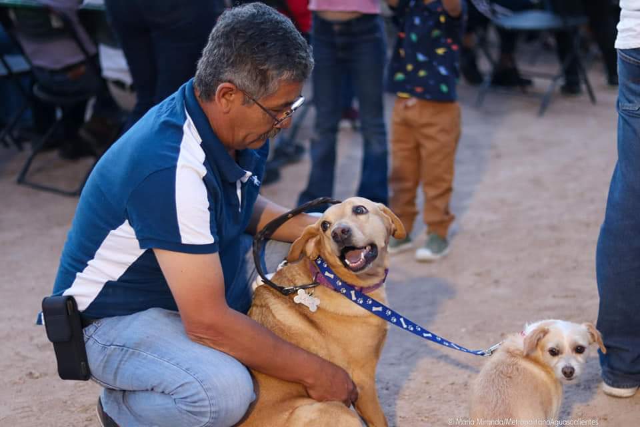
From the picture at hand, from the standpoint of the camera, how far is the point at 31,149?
707 centimetres

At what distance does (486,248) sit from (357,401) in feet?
7.90

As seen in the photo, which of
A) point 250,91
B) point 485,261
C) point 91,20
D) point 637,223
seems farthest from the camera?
point 91,20

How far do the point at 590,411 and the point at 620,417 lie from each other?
0.39 feet

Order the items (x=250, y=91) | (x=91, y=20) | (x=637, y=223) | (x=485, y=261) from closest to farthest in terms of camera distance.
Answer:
(x=250, y=91), (x=637, y=223), (x=485, y=261), (x=91, y=20)

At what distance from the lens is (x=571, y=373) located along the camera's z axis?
2.81m

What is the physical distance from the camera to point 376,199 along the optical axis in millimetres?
5348

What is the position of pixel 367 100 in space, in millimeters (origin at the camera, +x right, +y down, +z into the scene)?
(312, -751, 5176)

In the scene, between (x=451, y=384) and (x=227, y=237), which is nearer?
(x=227, y=237)

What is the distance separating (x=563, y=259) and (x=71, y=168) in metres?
4.13

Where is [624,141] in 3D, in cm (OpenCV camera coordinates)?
(118, -28, 303)

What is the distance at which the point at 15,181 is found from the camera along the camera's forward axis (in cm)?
641

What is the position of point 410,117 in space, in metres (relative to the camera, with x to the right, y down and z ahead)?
(0.56, -0.59, 4.84)

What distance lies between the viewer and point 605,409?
323cm

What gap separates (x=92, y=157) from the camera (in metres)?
6.82

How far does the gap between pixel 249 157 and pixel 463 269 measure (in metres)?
2.28

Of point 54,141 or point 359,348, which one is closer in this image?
point 359,348

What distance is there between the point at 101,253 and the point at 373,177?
2.93 m

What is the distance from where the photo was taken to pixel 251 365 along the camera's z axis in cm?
267

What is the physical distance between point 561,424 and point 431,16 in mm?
2613

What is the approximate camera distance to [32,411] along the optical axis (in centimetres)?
331

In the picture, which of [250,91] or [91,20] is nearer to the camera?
[250,91]

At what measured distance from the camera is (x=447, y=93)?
4.72 meters
